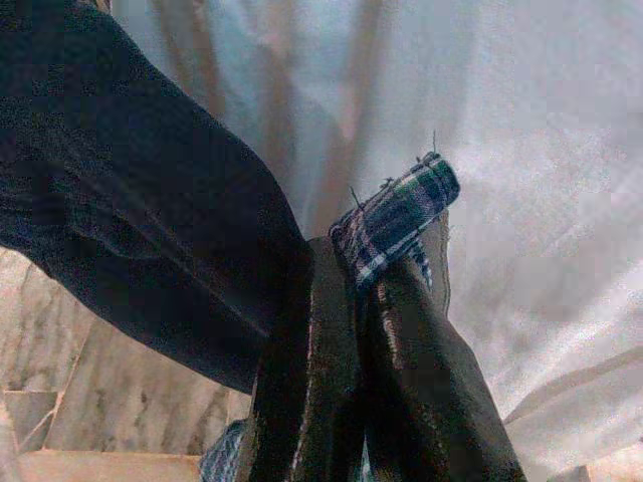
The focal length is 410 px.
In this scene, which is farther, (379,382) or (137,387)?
(137,387)

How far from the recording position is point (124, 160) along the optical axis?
0.089 metres

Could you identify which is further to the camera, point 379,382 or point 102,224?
point 102,224

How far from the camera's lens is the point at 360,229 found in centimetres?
7.3

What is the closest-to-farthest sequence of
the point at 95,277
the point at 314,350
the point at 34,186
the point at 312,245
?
the point at 314,350, the point at 312,245, the point at 34,186, the point at 95,277

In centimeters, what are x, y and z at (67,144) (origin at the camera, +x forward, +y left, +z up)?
(9.1, 5.8, 2.2)

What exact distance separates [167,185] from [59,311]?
2.824ft

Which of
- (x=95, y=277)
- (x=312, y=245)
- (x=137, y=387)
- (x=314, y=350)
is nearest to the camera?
(x=314, y=350)

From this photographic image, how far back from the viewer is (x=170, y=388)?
708 millimetres

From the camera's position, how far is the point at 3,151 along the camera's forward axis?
3.90 inches

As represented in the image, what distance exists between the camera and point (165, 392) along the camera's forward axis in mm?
704

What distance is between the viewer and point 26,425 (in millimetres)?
676

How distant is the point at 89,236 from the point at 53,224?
0.034 ft

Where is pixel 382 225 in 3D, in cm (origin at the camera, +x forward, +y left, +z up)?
(7.1, -1.0, 0.2)

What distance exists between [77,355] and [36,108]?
0.797 meters

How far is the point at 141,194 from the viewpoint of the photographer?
0.293 ft

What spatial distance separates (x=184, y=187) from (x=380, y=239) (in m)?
0.046

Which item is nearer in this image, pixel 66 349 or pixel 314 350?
pixel 314 350

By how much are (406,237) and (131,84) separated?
68 mm

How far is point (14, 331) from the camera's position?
766 mm

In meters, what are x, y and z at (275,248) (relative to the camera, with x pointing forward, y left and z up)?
(0.091, 0.011, -0.002)

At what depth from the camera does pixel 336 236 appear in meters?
0.081

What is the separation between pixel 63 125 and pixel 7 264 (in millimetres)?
964
